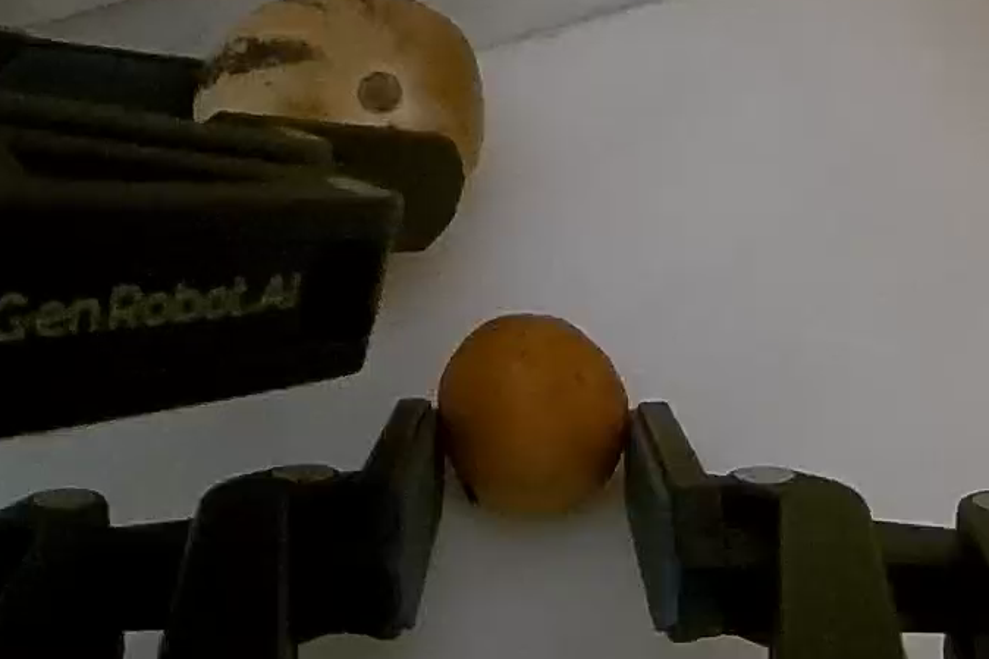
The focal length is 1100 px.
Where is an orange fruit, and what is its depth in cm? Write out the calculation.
Pixel: (533, 413)
Edges: (508, 315), (563, 512)
Size in pixels = √((563 - 508)² + (512 - 315)²) = 205 px
Real size ≈ 2.8 cm
Distance = focal length · real size / size in pixels = 1100 · 2.8 / 205 = 15.0 cm
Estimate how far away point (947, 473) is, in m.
0.17
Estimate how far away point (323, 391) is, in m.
0.18
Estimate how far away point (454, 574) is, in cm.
15.9
